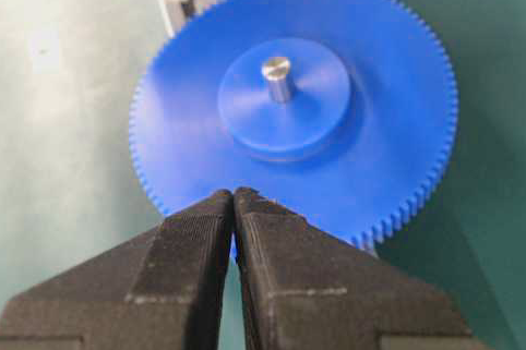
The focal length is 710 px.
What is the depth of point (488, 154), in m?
0.345
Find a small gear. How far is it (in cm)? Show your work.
Location: (308, 92)
Endpoints: (141, 79), (454, 132)
Apparent size = √((454 − 141)² + (132 − 79)²) = 317 px
Actual size ≈ 14.5 cm
Distance from the camera = focal length × actual size / apparent size = 710 × 14.5 / 317 = 32.5 cm
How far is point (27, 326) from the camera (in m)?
0.077
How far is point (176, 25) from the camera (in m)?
0.385
